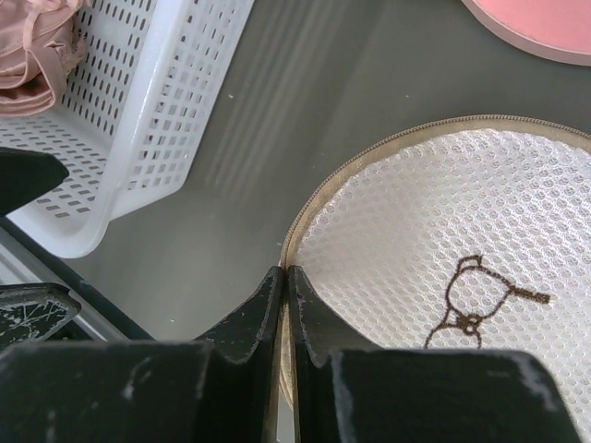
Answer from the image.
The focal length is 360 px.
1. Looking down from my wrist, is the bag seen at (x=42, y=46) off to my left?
Yes.
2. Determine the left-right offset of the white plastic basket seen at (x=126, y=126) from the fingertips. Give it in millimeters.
left: 82
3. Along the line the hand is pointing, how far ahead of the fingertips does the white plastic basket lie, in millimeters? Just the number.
76
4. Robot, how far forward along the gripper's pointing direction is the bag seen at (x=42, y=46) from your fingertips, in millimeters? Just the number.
225
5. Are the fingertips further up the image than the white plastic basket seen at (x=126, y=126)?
No.
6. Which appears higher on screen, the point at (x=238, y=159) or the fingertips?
The point at (x=238, y=159).
